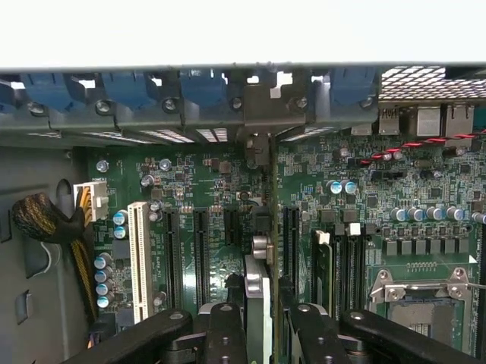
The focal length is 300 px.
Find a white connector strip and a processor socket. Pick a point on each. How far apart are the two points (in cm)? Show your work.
White connector strip: pixel (139, 258), depth ≈ 19.5 cm
Processor socket: pixel (418, 303), depth ≈ 21.4 cm
Difference in the image plane ≈ 19.8 cm
Depth difference = 21.4 − 19.5 = 1.9 cm
Straight-line distance = √(difference in the image plane² + depth difference²) = √(19.8² + 1.9²) = 19.9 cm
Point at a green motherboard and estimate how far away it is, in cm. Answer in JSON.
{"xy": [213, 190], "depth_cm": 20.3}
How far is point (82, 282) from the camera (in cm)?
19.5
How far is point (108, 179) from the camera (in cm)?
20.0
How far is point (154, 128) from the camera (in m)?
0.100
